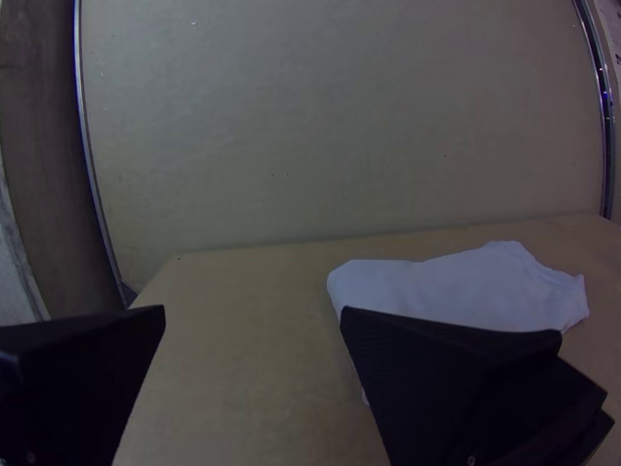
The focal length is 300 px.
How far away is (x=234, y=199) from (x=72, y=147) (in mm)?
373

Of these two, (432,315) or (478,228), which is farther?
(478,228)

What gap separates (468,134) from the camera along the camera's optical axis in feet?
1.829

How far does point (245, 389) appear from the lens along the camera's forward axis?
228 millimetres

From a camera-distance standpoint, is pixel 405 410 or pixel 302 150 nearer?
pixel 405 410

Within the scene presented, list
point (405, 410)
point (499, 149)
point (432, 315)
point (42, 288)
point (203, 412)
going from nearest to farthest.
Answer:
1. point (405, 410)
2. point (203, 412)
3. point (432, 315)
4. point (42, 288)
5. point (499, 149)

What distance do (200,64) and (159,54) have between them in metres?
0.087

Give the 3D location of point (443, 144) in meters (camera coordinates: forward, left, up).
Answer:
(0.562, -0.285, 0.181)

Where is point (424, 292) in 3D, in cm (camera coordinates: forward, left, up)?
(34.6, -14.4, -7.1)

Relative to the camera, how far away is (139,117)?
1.555 feet

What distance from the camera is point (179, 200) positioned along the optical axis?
0.548 meters

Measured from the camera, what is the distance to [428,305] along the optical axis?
0.324 m

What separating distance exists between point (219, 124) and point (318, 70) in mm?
214

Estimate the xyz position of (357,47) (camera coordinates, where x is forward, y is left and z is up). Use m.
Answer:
(0.490, -0.107, 0.354)

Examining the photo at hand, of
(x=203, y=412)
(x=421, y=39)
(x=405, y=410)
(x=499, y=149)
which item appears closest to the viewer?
(x=405, y=410)

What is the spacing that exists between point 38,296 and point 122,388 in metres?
0.550

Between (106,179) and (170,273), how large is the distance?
264mm

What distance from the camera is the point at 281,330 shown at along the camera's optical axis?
309 millimetres

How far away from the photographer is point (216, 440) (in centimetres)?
17.4

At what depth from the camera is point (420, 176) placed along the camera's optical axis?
57.9 centimetres

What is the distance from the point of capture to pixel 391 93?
0.523 m

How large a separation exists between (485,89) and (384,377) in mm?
689
